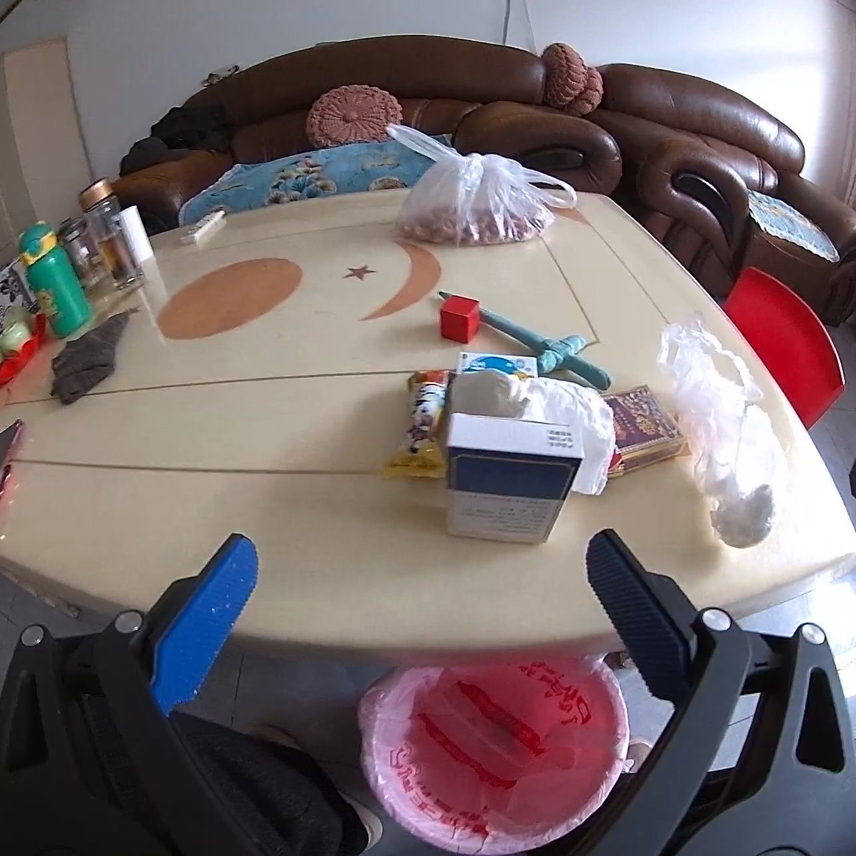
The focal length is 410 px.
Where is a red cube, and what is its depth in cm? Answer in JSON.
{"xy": [458, 317], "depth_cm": 33.9}
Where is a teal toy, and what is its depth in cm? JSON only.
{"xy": [550, 342], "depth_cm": 33.0}
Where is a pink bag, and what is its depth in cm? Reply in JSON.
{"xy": [493, 745], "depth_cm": 46.5}
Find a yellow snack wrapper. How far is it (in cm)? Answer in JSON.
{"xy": [424, 425], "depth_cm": 25.2}
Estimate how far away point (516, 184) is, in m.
0.466
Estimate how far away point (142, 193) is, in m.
0.975
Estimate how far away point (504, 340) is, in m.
0.358
